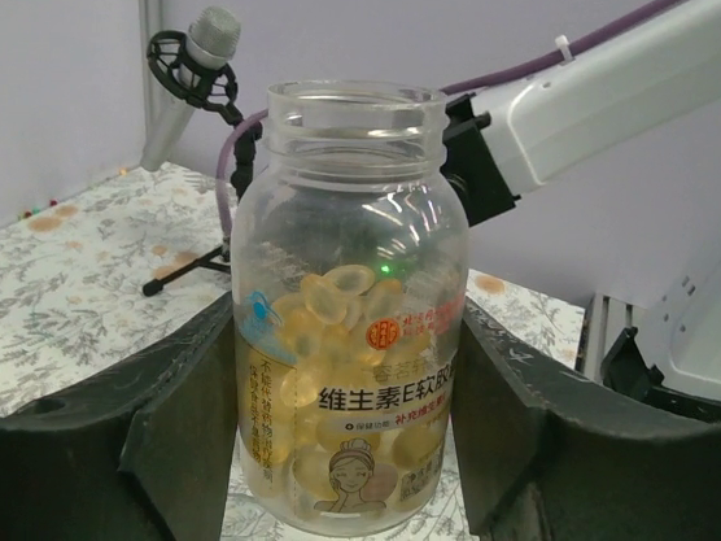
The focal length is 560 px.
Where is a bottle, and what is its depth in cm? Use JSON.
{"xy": [352, 226], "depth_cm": 9.9}
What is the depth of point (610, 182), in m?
0.695
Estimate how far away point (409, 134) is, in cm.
9.6
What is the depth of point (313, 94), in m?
0.094
